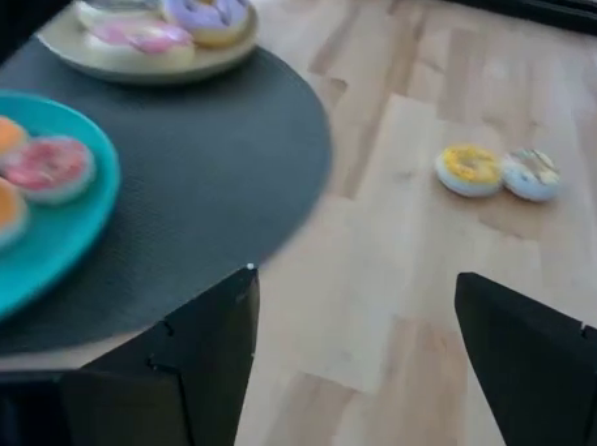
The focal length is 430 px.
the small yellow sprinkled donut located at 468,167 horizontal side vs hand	right
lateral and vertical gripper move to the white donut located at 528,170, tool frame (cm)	right 14, down 2
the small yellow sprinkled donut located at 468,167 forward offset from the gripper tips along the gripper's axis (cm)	21
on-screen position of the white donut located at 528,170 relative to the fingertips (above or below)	above
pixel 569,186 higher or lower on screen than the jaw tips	higher
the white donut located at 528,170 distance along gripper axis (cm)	21
